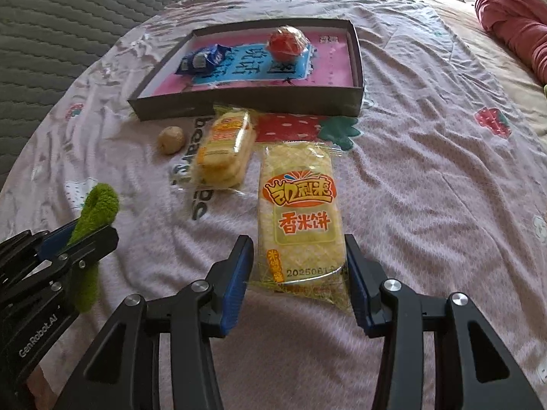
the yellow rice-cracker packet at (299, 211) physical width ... 0.04m
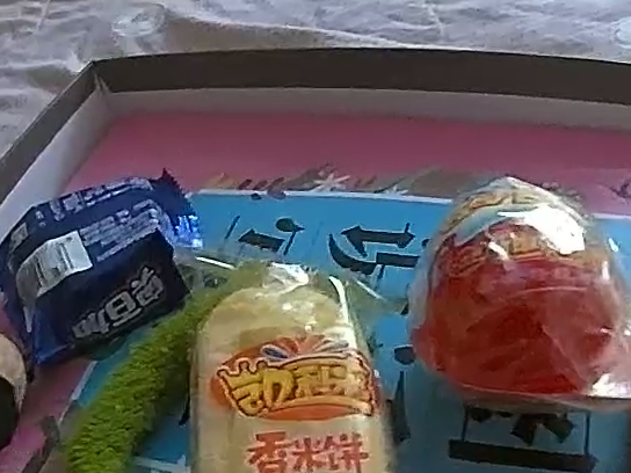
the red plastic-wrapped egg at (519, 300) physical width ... 0.05m
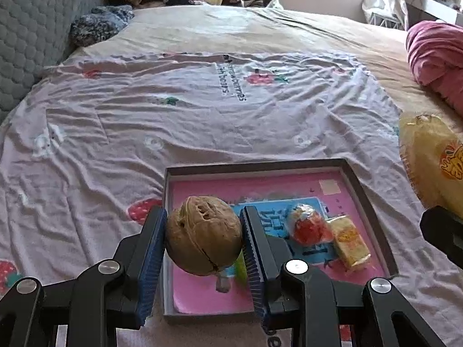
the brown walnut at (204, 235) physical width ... 0.03m
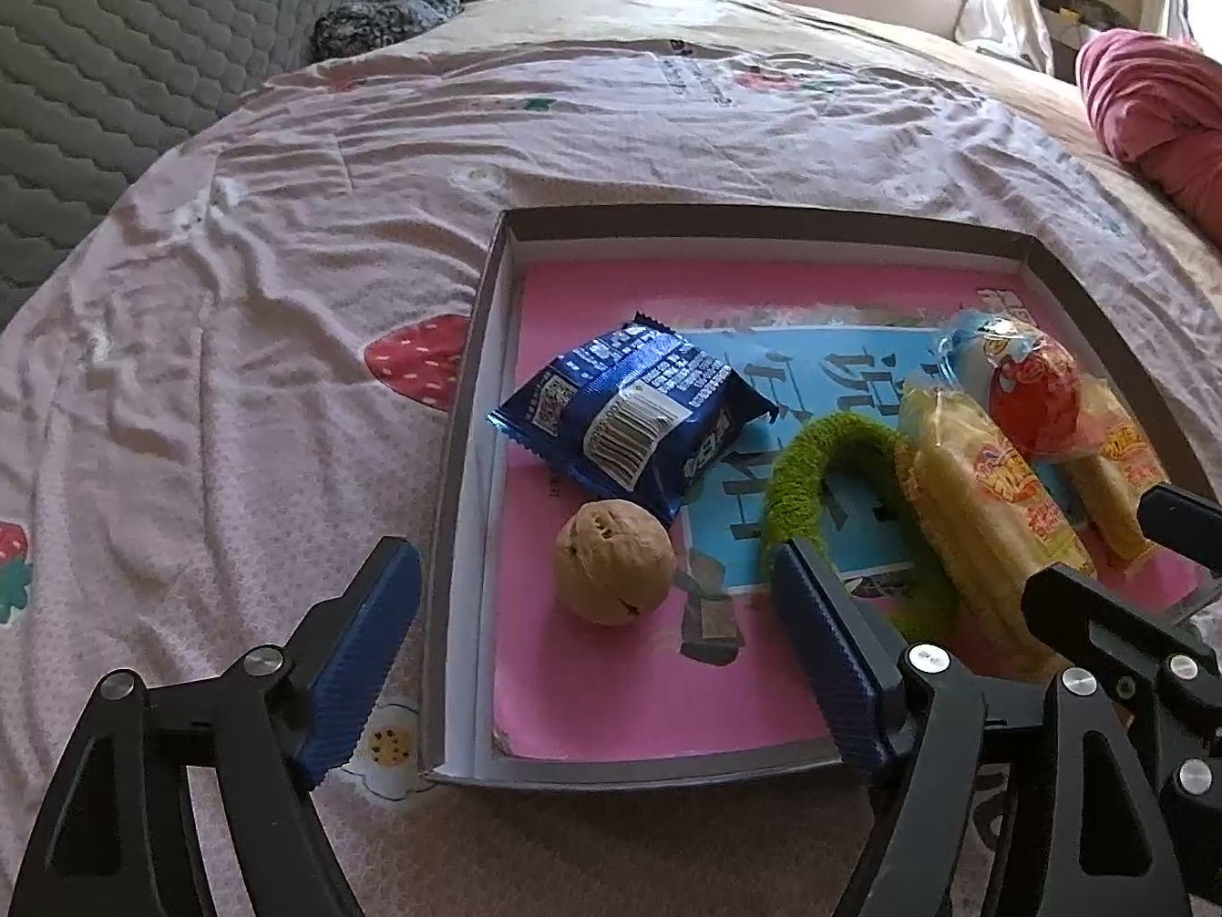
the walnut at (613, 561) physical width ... 0.03m
